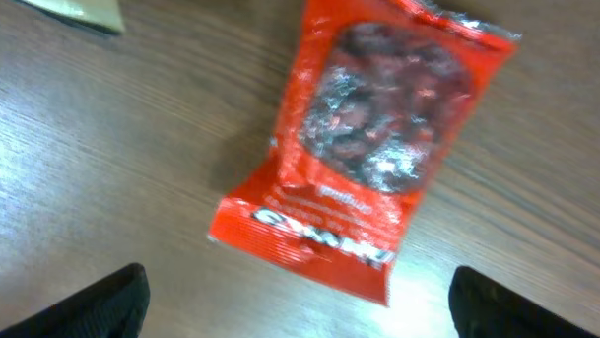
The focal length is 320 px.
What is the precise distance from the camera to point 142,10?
0.171 m

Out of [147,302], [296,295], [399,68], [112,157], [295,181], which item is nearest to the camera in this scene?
[147,302]

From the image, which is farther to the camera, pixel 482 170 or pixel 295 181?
pixel 482 170

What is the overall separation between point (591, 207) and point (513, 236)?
0.051 meters

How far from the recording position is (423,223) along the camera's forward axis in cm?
20.9

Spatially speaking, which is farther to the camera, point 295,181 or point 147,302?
point 295,181

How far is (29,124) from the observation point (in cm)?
18.6

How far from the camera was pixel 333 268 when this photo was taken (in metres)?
0.179

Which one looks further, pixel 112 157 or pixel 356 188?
pixel 112 157

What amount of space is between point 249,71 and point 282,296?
0.494 ft

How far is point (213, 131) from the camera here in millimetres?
190

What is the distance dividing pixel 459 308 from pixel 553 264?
0.183 meters

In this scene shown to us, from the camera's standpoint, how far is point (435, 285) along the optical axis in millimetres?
222

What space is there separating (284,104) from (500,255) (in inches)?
6.94

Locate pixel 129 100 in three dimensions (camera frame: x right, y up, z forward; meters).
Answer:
(-0.099, 0.040, 0.184)

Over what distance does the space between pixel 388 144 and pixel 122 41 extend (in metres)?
0.155

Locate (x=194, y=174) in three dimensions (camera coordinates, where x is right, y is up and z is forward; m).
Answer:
(-0.065, -0.004, 0.197)

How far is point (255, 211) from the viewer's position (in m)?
0.172

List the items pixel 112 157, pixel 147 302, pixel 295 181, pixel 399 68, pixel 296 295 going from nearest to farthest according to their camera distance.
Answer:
pixel 147 302 → pixel 399 68 → pixel 295 181 → pixel 112 157 → pixel 296 295

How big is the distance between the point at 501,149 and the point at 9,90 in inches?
11.57

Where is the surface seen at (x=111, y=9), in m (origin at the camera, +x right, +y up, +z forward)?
(-0.102, 0.087, 0.170)

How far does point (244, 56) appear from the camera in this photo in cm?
17.8

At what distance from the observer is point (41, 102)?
0.601 feet
